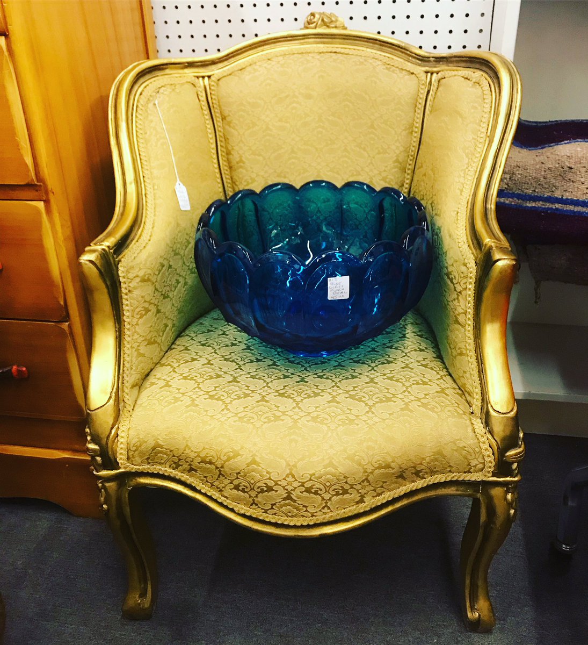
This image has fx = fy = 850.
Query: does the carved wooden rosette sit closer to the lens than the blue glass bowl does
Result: No
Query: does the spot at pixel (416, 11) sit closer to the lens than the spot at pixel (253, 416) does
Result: No
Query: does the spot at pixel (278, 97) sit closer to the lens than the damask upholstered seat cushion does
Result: No
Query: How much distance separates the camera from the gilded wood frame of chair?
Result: It's roughly 4.1ft from the lens.
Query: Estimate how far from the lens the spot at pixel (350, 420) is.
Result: About 4.0ft.
